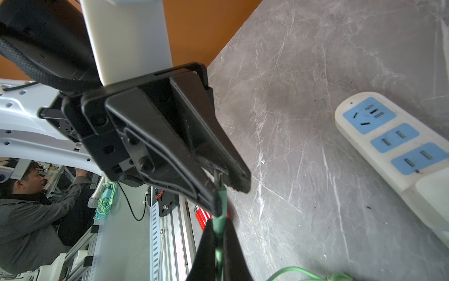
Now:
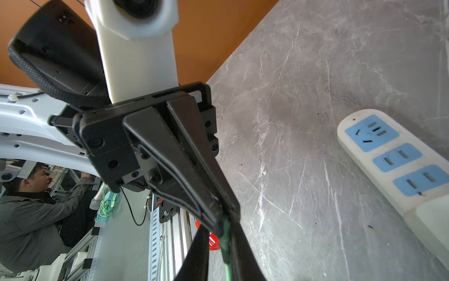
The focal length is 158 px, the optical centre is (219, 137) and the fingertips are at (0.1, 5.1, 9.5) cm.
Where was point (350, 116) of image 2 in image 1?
[347, 99]
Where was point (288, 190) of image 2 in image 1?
[287, 177]
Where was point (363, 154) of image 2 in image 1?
[361, 137]
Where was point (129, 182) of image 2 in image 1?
[127, 171]
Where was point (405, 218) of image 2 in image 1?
[403, 197]
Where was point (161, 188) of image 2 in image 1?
[154, 176]
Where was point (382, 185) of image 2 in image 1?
[380, 166]
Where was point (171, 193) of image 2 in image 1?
[164, 180]
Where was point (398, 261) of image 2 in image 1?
[396, 238]
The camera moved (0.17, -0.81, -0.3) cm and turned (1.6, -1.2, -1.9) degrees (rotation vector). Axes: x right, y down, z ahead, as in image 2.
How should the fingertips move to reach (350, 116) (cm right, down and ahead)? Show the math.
Same point in image 1: (347, 99)
Lens distortion: small
With the camera's turn undone = (347, 99) rotated by (-1.6, 1.2, 1.9) degrees = (353, 107)
Shift in y = 107 - 116 = -9 px, too small to triangulate
Depth by eye ~ 19.9 cm
Right of the camera ~ 16.6 cm
Down from the camera ~ -2.5 cm
Offset = (right, down, depth) - fingertips = (16.6, -2.5, 19.9) - (0.1, 5.1, 9.5) = (16.5, -7.6, 10.4) cm
Between the fingers? no
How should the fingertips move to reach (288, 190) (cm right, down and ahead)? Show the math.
Same point in image 1: (287, 177)
Lens distortion: small
With the camera's turn undone = (287, 177) rotated by (-1.6, 1.2, 1.9) degrees = (290, 184)
Shift in y = 184 - 190 = -6 px, too small to triangulate
Depth by eye ~ 23.9 cm
Right of the camera ~ 10.4 cm
Down from the camera ~ 7.6 cm
Offset = (right, down, depth) - fingertips = (10.4, 7.6, 23.9) - (0.1, 5.1, 9.5) = (10.3, 2.5, 14.4) cm
Between the fingers? no
